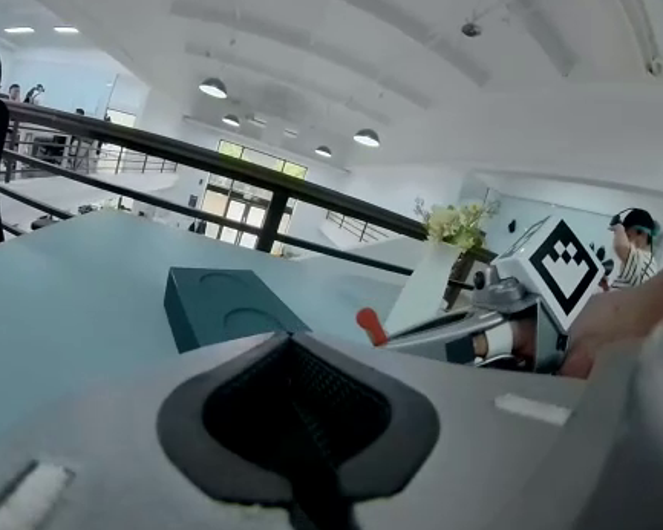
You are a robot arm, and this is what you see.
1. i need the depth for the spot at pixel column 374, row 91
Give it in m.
4.11m
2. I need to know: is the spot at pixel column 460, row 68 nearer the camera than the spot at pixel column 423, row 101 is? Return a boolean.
true
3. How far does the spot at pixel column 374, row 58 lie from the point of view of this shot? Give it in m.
3.15m
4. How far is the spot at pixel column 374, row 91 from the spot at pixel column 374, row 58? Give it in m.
0.97m
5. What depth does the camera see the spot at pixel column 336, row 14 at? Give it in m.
2.27m
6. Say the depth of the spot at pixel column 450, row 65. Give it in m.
2.82m
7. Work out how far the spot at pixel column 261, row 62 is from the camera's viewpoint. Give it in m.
3.64m
